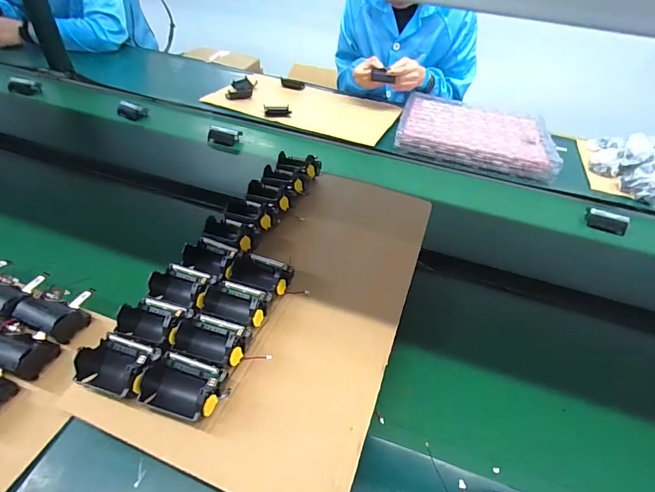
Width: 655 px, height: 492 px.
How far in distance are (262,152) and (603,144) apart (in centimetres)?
90.9

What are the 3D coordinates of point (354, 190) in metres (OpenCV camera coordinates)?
(0.049, -0.101, 0.670)

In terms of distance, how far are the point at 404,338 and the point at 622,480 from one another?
0.279 metres

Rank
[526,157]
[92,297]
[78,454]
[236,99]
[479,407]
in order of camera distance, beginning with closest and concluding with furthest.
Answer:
[78,454]
[479,407]
[92,297]
[526,157]
[236,99]

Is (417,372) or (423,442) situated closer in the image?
(423,442)

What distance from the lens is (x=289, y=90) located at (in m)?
1.079

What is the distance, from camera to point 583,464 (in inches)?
16.67

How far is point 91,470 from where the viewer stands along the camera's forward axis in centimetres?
37.2

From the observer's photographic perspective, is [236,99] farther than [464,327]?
Yes

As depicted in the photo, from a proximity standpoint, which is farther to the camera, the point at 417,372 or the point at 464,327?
the point at 464,327

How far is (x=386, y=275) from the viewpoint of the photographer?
0.532m

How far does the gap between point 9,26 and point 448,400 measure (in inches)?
57.28

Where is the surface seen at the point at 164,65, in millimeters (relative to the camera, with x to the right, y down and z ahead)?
(-513, -567, 1166)

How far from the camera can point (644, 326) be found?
0.562 m

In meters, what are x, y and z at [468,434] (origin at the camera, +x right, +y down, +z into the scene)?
(0.165, 0.220, 0.433)

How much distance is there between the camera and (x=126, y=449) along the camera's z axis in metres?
0.381

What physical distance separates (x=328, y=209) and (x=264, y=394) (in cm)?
32.4

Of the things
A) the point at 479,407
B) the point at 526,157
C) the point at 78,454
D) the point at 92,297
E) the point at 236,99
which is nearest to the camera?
the point at 78,454

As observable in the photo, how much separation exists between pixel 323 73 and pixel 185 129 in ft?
3.021

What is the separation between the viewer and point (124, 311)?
1.353ft

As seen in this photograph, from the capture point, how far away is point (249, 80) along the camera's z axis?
1.091 m

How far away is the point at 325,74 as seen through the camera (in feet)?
5.302

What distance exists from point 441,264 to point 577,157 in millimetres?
625
